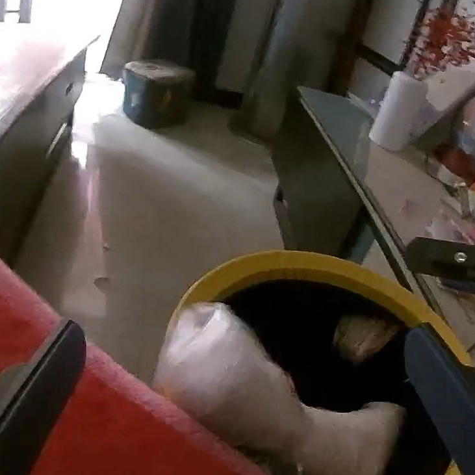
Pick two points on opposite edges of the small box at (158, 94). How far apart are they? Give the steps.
True size ~ 30.9 cm
Endpoints: (123, 94), (192, 94)
Apparent size = 192 - 123 = 69 px
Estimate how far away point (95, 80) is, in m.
1.89
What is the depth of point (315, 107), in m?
1.09
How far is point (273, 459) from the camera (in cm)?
18.0
